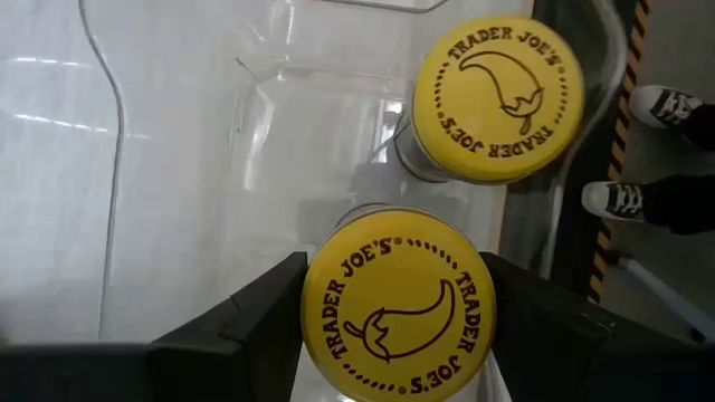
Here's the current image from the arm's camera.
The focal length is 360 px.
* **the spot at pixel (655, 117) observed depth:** 96.9cm.
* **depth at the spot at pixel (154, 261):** 22.6cm.
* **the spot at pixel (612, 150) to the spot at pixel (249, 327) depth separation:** 92.9cm.
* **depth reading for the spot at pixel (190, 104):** 21.8cm.
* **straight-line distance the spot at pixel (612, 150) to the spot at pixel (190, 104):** 111.7cm.
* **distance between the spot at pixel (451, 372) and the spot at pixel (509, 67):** 8.1cm.
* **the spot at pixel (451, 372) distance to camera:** 8.4cm.
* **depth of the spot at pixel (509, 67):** 9.9cm.
